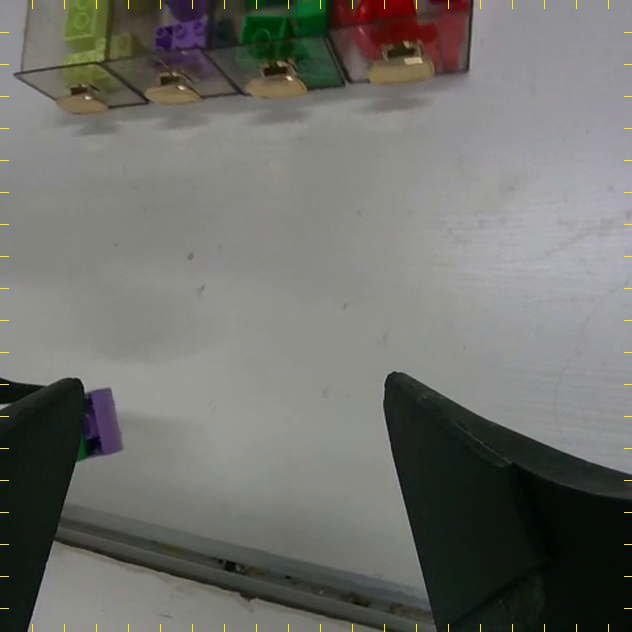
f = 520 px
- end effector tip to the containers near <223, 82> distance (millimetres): 292
